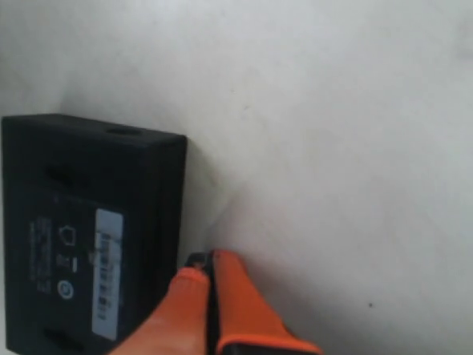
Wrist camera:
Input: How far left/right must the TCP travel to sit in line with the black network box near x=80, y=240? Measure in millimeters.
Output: 37 millimeters left
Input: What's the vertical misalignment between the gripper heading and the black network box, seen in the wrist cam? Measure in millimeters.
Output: 16 millimeters up
